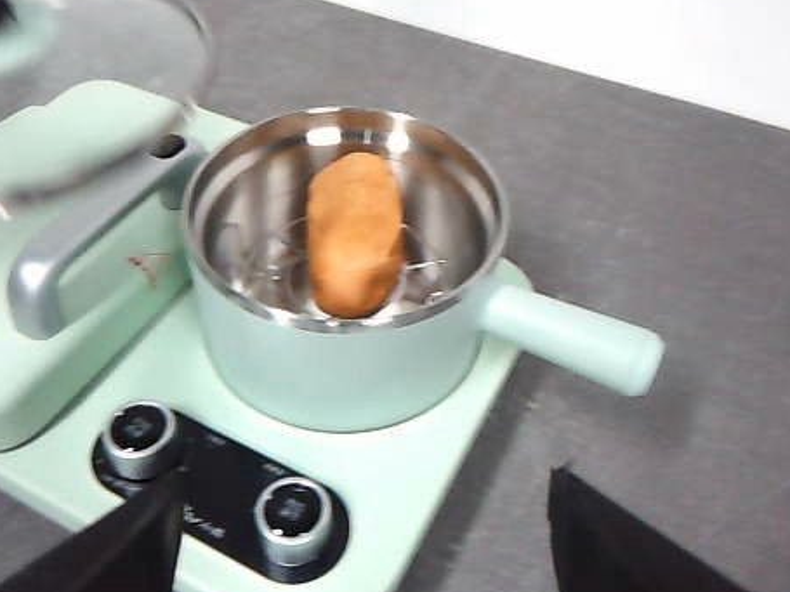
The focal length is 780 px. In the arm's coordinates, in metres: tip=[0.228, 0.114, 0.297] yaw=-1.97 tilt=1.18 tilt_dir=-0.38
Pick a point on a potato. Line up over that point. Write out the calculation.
Potato: at (355, 231)
Spot straight below the gripper: below the image
Offset right in the image ≈ -0.009 m
Offset up in the image ≈ 0.225 m
Image right, in the arm's axes = (cos(yaw), sin(yaw)) = (cos(-1.97), sin(-1.97)) = (-0.389, -0.921)
Image up, in the arm's axes = (-sin(yaw), cos(yaw)) = (0.921, -0.389)
Move = offset right × image right + offset up × image up = -0.009 × (-0.389, -0.921) + 0.225 × (0.921, -0.389) = (0.211, -0.079) m
Target = tip + move = (0.228, 0.114) + (0.211, -0.079) = (0.439, 0.035) m
Length of the move = √(0.211² + (-0.079)²) = 0.225 m
Lined up before moving (within 0.02 m)? 0.225 ≥ 0.02, so no
